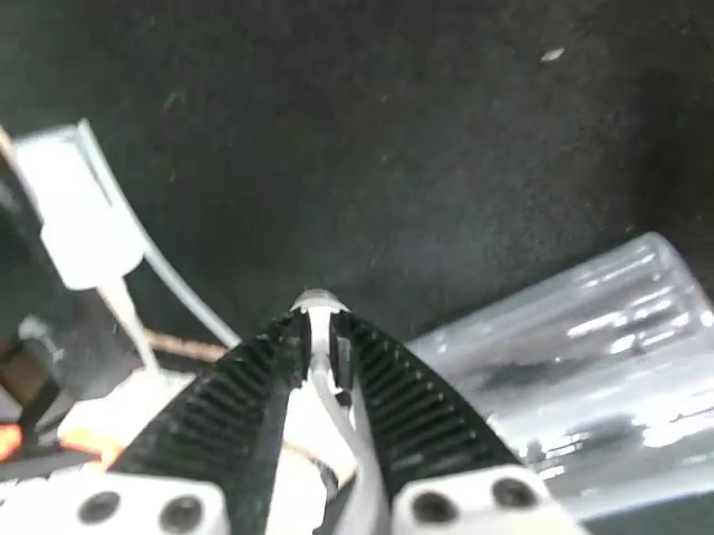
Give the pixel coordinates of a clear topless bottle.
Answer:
(602,357)

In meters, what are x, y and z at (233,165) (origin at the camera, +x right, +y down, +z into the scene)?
(-0.033, -0.027, 0.142)

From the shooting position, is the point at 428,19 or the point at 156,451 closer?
the point at 156,451

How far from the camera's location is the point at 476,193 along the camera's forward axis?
139mm

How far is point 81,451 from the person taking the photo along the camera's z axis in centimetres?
18.7

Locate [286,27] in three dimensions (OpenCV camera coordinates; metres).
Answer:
(-0.016, -0.056, 0.122)

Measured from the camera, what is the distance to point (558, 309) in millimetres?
155

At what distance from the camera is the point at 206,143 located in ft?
0.458

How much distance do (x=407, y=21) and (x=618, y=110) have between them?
0.056 meters

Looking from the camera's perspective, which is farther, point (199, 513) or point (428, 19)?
point (428, 19)

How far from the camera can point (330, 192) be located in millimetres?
143

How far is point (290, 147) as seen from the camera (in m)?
0.138

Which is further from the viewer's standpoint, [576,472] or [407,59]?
[576,472]

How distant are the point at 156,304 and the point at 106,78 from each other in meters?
0.074

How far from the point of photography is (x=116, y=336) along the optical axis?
0.596 ft

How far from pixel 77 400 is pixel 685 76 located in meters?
0.226

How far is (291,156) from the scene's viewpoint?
0.456ft

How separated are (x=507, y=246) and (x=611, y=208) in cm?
2.9
